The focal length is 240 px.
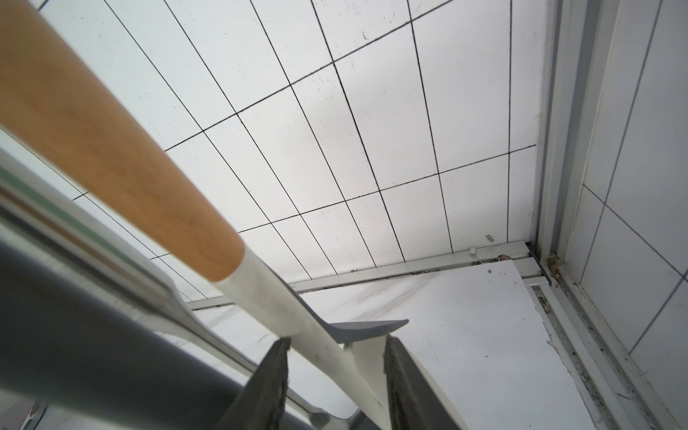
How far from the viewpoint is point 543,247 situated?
324 millimetres

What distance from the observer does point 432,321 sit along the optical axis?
12.47 inches

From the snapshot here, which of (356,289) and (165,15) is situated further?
(356,289)

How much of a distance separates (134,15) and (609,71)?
43.0 centimetres

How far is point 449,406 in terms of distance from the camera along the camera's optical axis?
0.768 feet

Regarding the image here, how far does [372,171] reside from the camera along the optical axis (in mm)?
318

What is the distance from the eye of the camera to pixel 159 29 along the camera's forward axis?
0.24m

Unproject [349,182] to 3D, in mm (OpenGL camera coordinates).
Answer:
(21, 42, -330)

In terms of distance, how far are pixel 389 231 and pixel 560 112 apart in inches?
8.92

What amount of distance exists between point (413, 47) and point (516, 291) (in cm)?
29.0

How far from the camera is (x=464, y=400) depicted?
250mm

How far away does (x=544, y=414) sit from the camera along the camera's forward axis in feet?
0.72

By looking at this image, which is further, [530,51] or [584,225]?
[584,225]

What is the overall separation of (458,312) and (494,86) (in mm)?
248

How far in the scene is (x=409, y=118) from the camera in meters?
0.27

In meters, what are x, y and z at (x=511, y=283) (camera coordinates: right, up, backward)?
(0.226, -0.082, -0.307)

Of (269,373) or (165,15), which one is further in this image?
(165,15)
